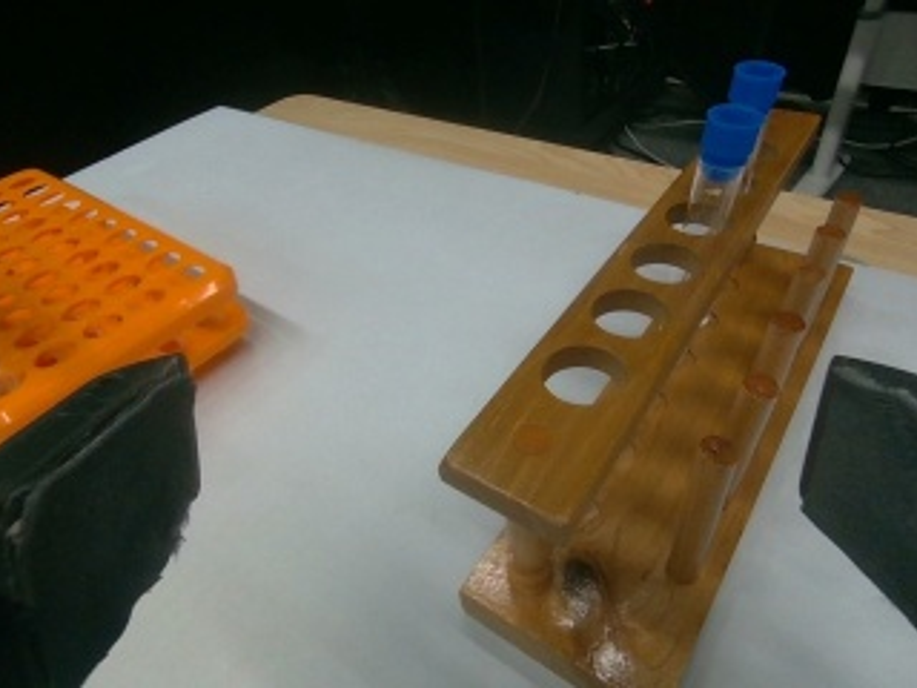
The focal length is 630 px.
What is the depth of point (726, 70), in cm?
158.8
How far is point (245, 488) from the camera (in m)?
0.261
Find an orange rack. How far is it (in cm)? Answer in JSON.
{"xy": [95, 293], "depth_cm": 29.6}
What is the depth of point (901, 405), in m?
0.069
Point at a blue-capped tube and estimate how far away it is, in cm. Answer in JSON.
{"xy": [732, 121], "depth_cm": 19.4}
